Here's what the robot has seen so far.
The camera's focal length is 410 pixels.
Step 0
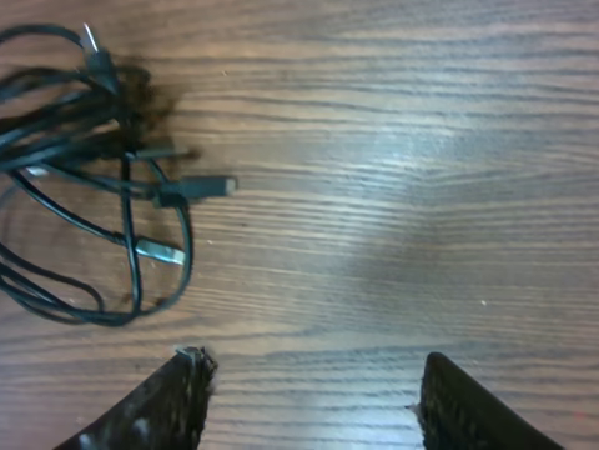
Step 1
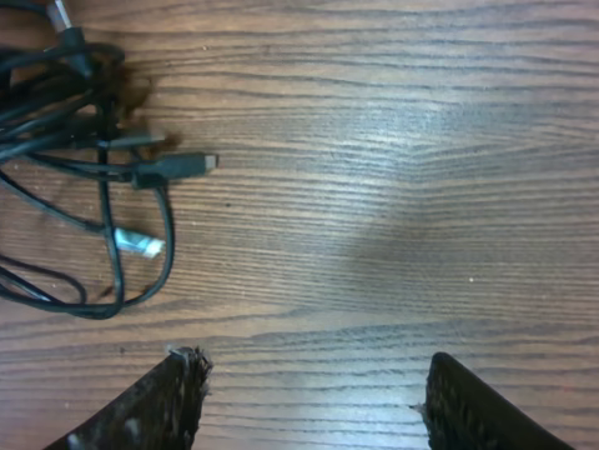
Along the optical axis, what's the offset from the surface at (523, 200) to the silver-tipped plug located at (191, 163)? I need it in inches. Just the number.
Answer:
1.5
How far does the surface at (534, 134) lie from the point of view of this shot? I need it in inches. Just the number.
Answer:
7.5
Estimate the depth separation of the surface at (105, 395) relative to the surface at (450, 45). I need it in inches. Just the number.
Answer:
3.1
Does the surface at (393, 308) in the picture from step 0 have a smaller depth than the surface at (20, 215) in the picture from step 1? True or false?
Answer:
True
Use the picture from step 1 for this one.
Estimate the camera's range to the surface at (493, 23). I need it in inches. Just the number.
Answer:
7.5
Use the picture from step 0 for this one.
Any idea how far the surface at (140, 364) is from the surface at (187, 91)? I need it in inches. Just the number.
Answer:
6.9
